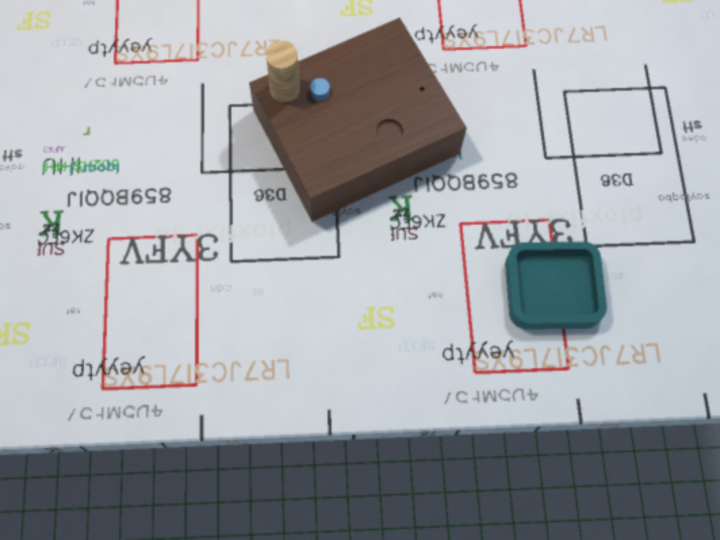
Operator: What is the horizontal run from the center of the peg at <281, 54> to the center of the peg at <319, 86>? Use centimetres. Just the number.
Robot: 3
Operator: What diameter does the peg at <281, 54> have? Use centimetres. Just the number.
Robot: 3
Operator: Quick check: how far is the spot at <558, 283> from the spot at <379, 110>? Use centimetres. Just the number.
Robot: 22
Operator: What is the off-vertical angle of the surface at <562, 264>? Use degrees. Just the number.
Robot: 90
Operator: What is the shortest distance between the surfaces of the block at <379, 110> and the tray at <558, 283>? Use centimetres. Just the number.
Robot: 11
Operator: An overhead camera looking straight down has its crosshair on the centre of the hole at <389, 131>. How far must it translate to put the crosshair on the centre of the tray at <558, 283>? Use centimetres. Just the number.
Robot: 20
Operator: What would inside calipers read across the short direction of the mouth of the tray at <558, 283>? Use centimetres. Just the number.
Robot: 6
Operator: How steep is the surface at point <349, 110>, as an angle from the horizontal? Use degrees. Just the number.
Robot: 0
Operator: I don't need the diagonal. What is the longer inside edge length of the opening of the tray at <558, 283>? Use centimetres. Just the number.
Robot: 7
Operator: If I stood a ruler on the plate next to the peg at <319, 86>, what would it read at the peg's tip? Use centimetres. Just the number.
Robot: 1
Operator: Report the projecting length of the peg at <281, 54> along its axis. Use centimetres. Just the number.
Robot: 6
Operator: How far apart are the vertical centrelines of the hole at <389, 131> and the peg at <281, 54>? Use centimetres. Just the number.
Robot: 10
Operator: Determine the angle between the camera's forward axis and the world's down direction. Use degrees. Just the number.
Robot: 19
